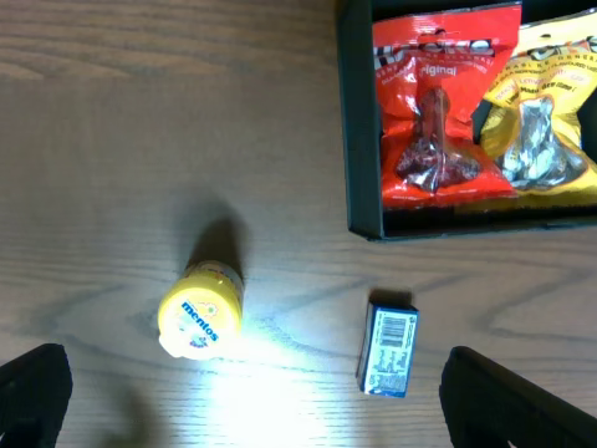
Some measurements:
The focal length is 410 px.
**Question:** is the red snack packet on the gripper's right side
(Y/N)
**Answer:** Y

**Question:** fingertips—the yellow candy bag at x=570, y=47 distance? (Unit: centimeters) Just the number.
**Answer:** 34.1

**Question:** What's the along-axis gap between the gripper tips and the red snack packet? (Unit: centimeters) Just the number.
**Answer:** 24.8

**Question:** Tell me whether the red snack packet is above or below the gripper axis in the wrist view, and how far. (Unit: centimeters) Just the number. Positive means up.
**Answer:** 5.7

